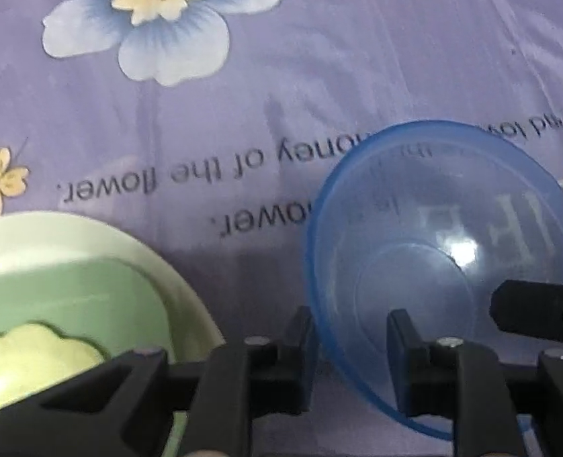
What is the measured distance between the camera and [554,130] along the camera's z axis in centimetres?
25.5

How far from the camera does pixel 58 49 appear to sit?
270 millimetres

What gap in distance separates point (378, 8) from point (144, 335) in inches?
9.42

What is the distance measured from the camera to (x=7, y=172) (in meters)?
0.234

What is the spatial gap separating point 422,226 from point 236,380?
0.101 meters

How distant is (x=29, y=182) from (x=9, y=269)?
5.3 centimetres

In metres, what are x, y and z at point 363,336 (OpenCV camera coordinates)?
(0.025, 0.035, 0.155)

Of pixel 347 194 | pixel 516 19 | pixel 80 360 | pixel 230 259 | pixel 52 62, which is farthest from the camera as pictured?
pixel 516 19

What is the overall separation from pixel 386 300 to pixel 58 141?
0.186m

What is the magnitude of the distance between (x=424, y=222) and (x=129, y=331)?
0.394ft

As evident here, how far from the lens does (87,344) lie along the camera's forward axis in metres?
0.187

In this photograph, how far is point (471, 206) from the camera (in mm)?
161

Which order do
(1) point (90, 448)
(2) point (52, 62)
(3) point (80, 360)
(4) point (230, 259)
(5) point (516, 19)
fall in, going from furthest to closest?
(5) point (516, 19), (2) point (52, 62), (4) point (230, 259), (3) point (80, 360), (1) point (90, 448)

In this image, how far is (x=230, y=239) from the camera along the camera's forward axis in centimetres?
22.1

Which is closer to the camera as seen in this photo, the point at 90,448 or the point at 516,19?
the point at 90,448

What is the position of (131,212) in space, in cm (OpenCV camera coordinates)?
(-7.0, -0.7, 22.6)

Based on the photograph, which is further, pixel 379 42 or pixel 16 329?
pixel 379 42

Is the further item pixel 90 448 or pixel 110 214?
pixel 110 214

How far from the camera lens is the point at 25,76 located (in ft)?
0.855

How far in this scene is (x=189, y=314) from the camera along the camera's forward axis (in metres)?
0.188

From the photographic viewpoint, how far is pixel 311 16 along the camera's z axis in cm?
28.6

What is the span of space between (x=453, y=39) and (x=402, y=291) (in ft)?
0.646

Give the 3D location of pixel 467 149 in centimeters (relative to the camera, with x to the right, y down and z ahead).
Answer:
(6.1, -2.6, 15.3)
